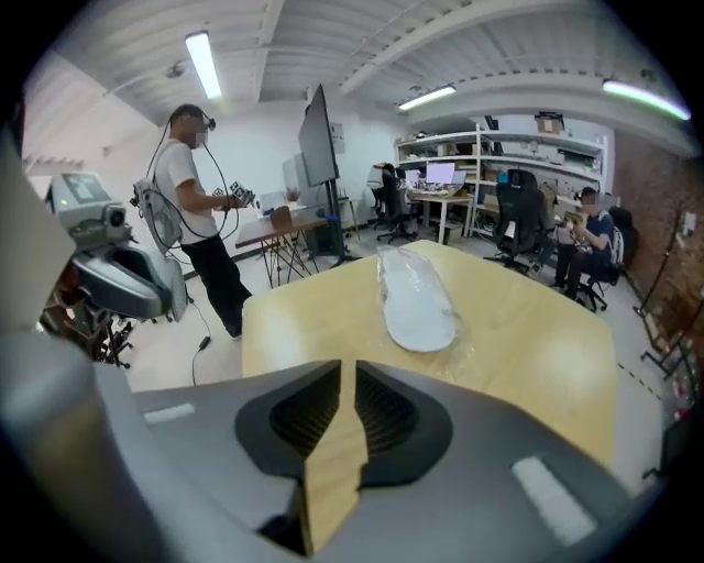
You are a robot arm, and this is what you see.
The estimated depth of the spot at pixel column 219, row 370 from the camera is 88.7cm.
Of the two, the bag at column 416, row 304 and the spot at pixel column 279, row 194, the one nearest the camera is the bag at column 416, row 304.
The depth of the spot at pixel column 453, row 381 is 16.0cm.
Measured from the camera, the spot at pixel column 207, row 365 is 90.4cm away.
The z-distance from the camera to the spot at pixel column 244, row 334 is 25.6cm.
